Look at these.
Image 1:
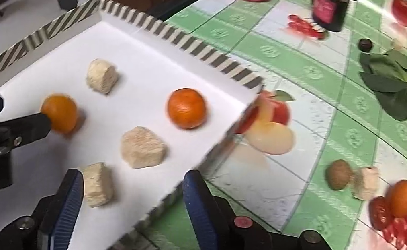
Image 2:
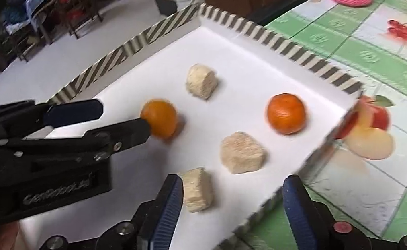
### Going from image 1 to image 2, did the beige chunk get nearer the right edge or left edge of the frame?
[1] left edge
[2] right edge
[2] right edge

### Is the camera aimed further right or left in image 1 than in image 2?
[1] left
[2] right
[2] right

